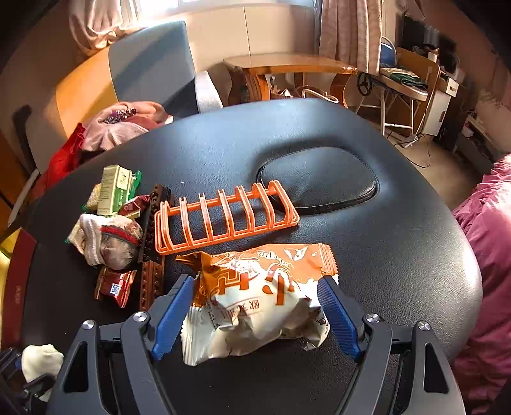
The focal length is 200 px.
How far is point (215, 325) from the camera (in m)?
0.100
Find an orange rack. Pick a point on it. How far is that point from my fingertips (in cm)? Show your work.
Where the fingertips would meet: at (256, 278), depth ≈ 12.9 cm
Orange rack: at (165, 247), depth ≈ 15.8 cm
Forward = object depth - fingertip depth = 15.8 - 12.9 = 2.9 cm
Right of the fingertips ≈ -7.8 cm
Down from the fingertips ≈ -1.6 cm
Total distance = sqrt(forward^2 + right^2 + down^2) = sqrt(2.9^2 + (-7.8)^2 + (-1.6)^2) = 8.5 cm
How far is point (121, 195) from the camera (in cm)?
20.4
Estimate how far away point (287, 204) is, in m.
0.178
